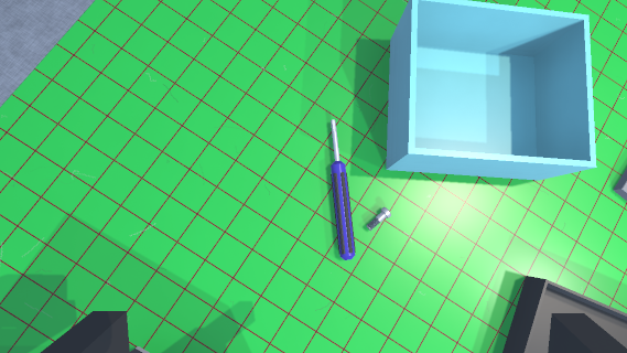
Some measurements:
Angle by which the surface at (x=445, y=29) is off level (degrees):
90
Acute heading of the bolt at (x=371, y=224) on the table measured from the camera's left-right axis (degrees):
40
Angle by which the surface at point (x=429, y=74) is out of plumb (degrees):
90
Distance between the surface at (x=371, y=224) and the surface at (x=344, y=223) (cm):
2.4
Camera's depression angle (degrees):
82
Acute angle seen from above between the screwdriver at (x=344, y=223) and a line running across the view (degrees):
84
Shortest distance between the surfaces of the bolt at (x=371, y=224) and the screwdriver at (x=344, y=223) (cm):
1.1
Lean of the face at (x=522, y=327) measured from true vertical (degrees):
0
